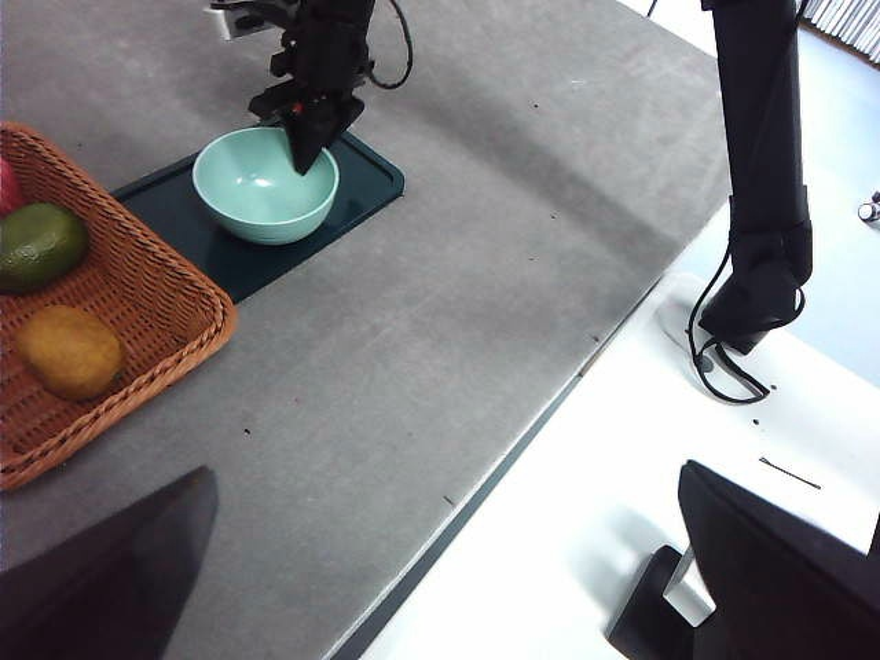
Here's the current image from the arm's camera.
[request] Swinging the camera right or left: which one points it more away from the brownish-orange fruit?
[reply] Right.
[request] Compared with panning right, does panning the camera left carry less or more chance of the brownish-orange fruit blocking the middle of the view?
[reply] More.
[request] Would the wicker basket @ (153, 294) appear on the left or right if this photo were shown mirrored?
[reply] Right.
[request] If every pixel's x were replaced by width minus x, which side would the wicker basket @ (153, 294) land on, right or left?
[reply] Right.
